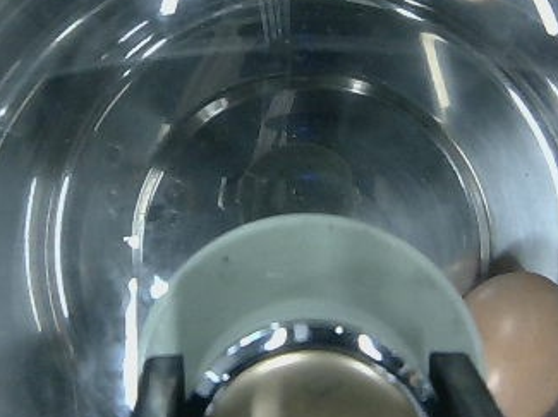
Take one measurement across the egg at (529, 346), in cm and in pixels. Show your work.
Actual span ≈ 4.4 cm
Endpoints: (511, 273), (546, 411)
Span in the image = √((546 − 511)² + (411 − 273)²) = 142 px
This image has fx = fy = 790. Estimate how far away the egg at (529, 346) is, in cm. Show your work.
Distance = focal length × actual span ÷ span in the image = 790 × 4.4 ÷ 142 = 24.5 cm
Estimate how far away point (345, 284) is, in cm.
15.7
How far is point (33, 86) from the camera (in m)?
0.23
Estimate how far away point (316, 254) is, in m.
0.16
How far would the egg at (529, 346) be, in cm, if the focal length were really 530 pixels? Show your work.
Distance = focal length × actual span ÷ span in the image = 530 × 4.4 ÷ 142 = 16.4 cm
